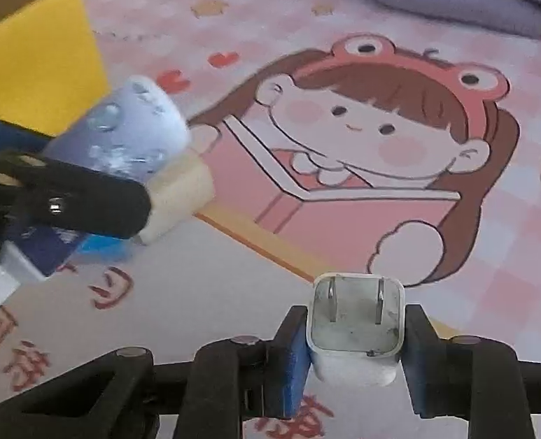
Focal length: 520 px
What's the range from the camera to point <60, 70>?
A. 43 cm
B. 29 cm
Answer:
B
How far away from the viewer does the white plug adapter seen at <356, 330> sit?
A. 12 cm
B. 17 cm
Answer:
A
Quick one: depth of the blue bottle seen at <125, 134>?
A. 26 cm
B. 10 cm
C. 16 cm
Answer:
C
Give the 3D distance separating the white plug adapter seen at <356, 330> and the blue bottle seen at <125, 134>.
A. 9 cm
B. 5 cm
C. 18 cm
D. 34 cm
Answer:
A
